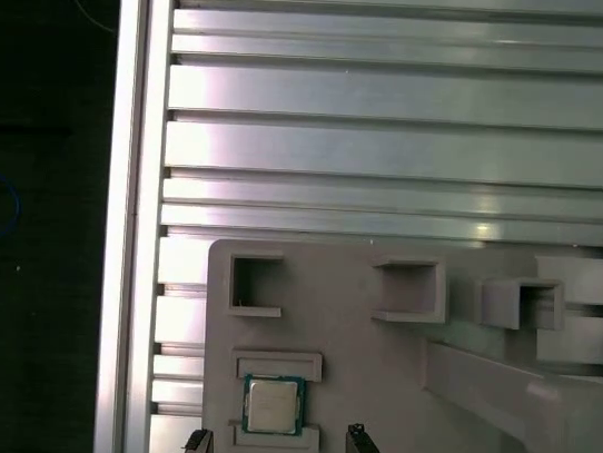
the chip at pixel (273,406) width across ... 1.5 inches.
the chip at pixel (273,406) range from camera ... 10.8 inches.
